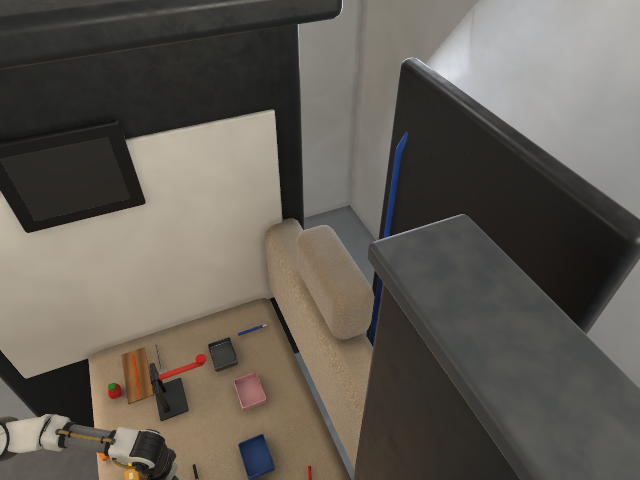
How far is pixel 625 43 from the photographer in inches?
52.83

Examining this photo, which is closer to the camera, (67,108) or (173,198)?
(67,108)

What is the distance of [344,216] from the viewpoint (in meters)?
3.585

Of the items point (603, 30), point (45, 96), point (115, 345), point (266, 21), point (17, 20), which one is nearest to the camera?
point (17, 20)

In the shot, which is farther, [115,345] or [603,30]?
[115,345]

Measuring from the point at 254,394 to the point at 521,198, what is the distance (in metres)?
1.225

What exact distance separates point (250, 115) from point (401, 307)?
0.987 m

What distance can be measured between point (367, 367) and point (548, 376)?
0.848 meters

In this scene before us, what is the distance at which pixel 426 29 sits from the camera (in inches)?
85.46

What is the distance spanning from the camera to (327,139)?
3.171 m

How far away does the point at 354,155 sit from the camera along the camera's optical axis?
3.331 m

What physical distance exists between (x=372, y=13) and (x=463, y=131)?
6.317 ft

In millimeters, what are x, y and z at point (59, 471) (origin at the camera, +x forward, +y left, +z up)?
(2242, 1256, -1116)

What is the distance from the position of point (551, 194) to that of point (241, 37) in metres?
0.916

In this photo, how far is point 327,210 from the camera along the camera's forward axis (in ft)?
11.883

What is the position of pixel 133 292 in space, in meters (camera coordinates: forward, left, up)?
(1.705, 0.684, -0.193)

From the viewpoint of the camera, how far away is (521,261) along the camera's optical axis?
35.19 inches

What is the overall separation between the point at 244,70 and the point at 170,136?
11.40 inches

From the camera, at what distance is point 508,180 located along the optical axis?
86.5 centimetres

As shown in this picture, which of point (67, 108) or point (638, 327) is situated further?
point (638, 327)

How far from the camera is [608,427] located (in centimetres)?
48.1

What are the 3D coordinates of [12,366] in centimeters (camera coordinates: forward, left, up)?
(171.7, 113.6, -46.7)

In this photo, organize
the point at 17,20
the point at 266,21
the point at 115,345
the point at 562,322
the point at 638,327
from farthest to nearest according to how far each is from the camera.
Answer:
the point at 115,345, the point at 638,327, the point at 266,21, the point at 17,20, the point at 562,322
